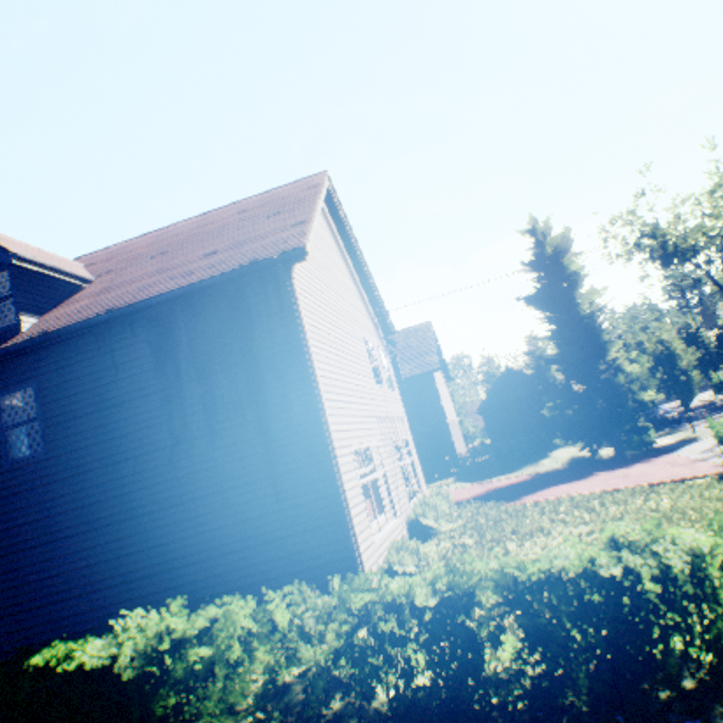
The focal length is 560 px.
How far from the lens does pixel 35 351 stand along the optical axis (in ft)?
42.9

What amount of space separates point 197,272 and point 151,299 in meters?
1.16

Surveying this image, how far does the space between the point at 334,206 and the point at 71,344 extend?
29.3 ft

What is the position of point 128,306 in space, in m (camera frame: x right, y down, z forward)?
(-4.94, -1.25, 12.38)

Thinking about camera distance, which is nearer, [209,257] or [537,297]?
[209,257]

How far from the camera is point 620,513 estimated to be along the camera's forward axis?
15.0 m

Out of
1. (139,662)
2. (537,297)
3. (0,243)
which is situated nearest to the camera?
(139,662)

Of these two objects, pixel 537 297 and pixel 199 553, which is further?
pixel 537 297

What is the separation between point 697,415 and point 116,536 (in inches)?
1721

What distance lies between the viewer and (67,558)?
40.6ft

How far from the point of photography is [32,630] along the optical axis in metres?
12.4

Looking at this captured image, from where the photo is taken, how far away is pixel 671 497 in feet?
53.6

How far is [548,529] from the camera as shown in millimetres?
14359

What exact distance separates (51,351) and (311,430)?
6260 mm

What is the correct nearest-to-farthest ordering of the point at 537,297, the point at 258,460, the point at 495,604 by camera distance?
the point at 495,604 → the point at 258,460 → the point at 537,297

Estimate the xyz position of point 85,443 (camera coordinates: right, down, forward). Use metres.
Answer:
(-5.78, 1.65, 12.55)

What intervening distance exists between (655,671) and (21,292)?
1432 centimetres

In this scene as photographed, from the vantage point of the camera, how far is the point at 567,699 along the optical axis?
6.25 metres

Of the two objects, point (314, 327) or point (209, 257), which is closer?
point (314, 327)

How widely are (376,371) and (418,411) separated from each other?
21.0 meters

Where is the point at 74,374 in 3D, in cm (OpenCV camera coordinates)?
(-618, 21, 1279)

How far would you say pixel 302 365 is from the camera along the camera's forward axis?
1159 cm

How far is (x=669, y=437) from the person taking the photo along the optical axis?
109 feet
